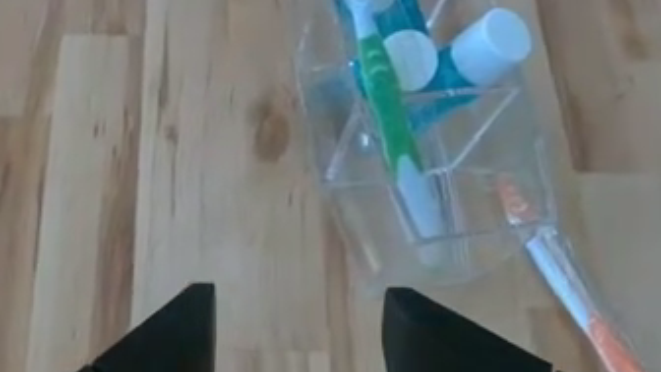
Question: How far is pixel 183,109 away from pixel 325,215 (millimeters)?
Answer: A string stretched from pixel 183,109 to pixel 325,215 would measure 90 mm.

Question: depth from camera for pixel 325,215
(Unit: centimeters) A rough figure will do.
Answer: The estimated depth of pixel 325,215 from the camera is 31 cm.

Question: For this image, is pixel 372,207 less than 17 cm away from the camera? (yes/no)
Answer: no

